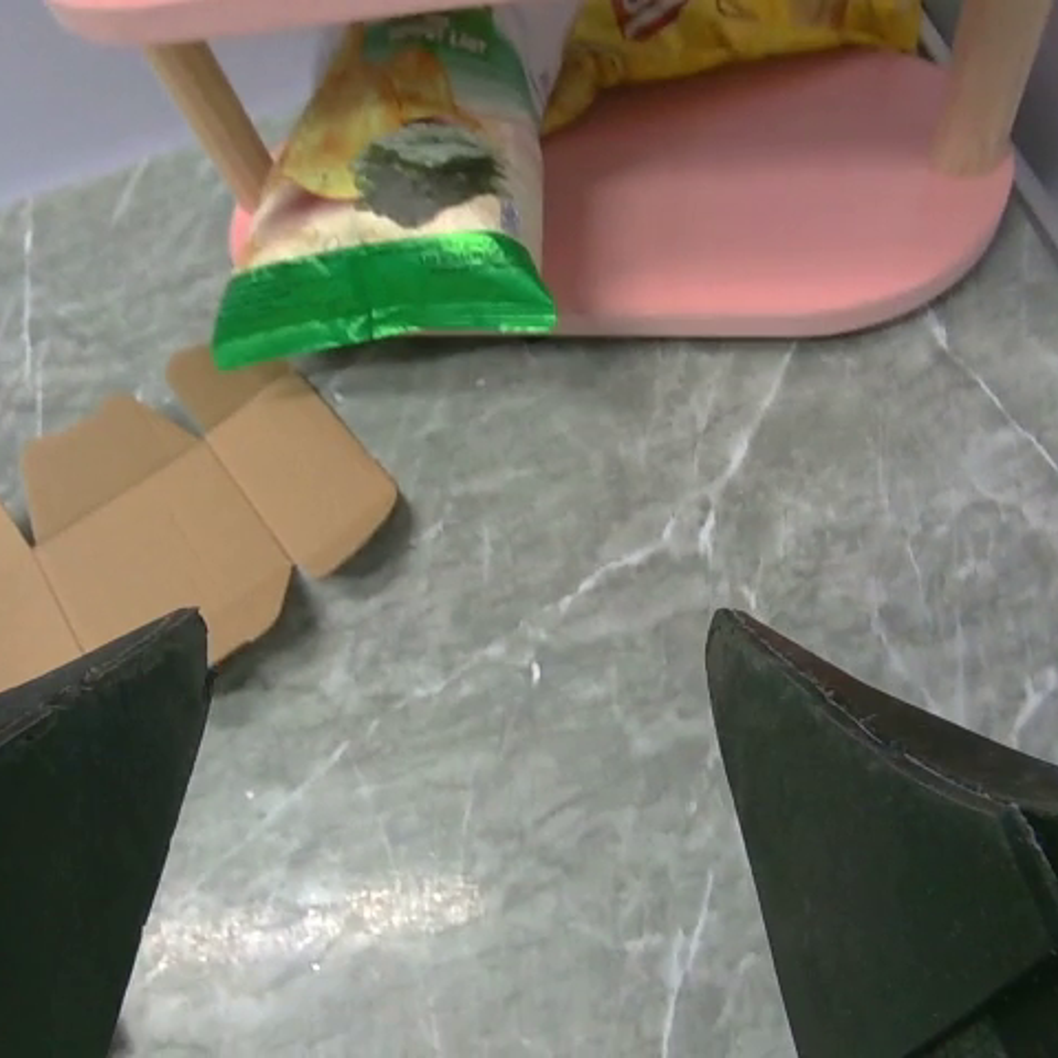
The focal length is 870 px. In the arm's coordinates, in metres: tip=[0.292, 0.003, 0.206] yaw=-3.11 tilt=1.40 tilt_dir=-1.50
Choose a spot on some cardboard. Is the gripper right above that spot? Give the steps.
Cardboard: at (157, 519)
Where the gripper would land: (621, 837)
Error right in the image ~ -0.223 m
Error up in the image ~ 0.163 m
Image right, in the arm's axes = (cos(yaw), sin(yaw)) = (cos(-3.11), sin(-3.11)) = (-1.000, -0.032)
Image up, in the arm's axes = (-sin(yaw), cos(yaw)) = (0.032, -1.000)
Move = error right * image right + error up * image up = -0.223 * (-1.000, -0.032) + 0.163 * (0.032, -1.000) = (0.228, -0.156) m
Goal = tip + move = (0.292, 0.003) + (0.228, -0.156) = (0.520, -0.153) m
Distance to move = sqrt(0.228**2 + (-0.156)**2) = 0.276 m
Lined up (within 0.02 m)? 0.276 >= 0.02, so no
